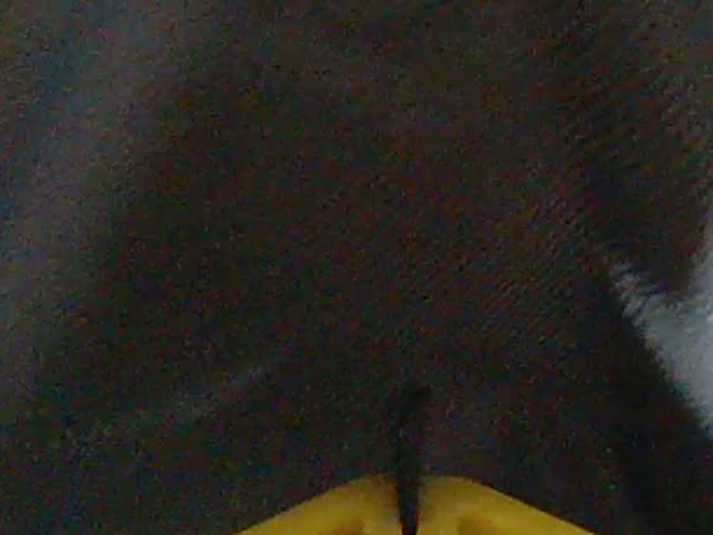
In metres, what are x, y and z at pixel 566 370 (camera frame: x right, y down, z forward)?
(0.024, 0.012, 0.105)

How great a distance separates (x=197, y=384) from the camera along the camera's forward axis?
0.109 metres

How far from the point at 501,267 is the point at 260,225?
2.7cm

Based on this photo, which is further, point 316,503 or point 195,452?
point 195,452

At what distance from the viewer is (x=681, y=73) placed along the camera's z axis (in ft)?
0.290

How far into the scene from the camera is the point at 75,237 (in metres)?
0.100

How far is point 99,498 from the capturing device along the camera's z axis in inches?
4.46

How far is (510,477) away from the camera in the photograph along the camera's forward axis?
107 mm

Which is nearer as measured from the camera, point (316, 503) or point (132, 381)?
point (316, 503)

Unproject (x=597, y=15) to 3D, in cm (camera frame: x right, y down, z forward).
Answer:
(2.4, -2.5, 8.9)

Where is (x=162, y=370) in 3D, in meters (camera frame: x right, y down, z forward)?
(-0.022, 0.012, 0.108)

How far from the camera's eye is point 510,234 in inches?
3.93

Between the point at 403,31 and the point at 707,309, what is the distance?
0.142 ft

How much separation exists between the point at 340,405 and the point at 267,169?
29 millimetres

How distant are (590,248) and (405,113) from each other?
0.081 ft

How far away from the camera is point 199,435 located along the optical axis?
11.0 cm

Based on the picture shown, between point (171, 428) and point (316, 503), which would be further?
point (171, 428)

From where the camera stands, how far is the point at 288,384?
0.108 metres

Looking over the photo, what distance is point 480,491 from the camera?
0.087 metres
